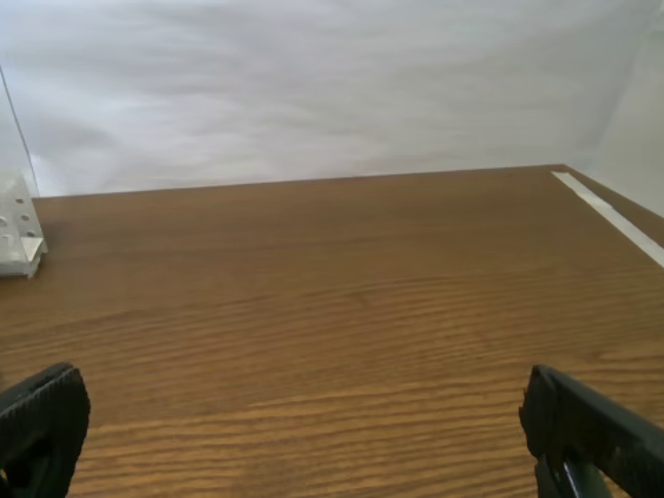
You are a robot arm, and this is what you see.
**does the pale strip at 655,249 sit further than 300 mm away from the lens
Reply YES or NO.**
YES.

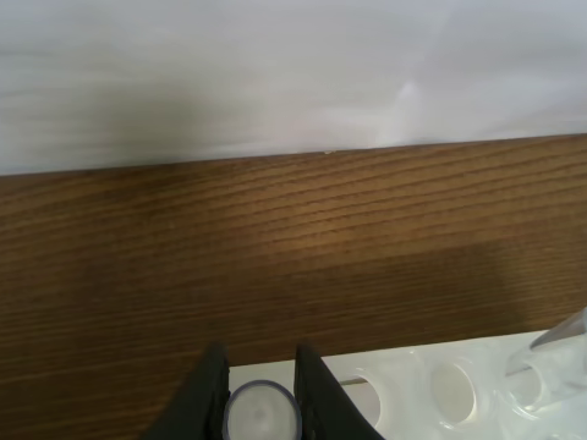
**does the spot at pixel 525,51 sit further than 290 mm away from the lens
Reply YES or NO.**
NO.

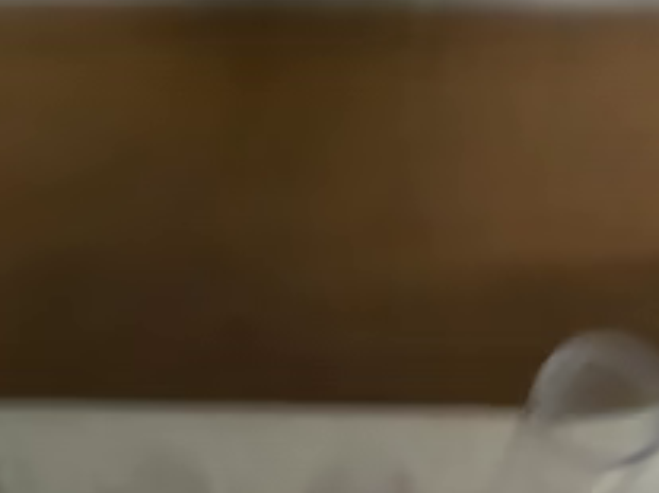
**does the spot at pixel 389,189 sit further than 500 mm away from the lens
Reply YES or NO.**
NO.

